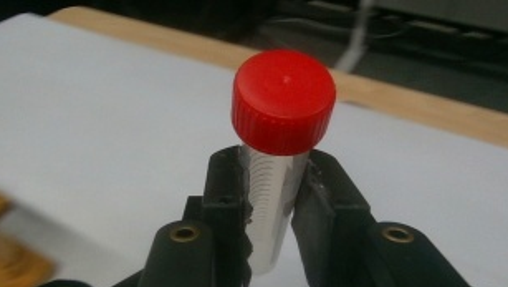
**Question:** Give the depth of the red cap relative to the camera. Give it in inches. A rough figure will do. Don't use digits.
**Answer:** two inches

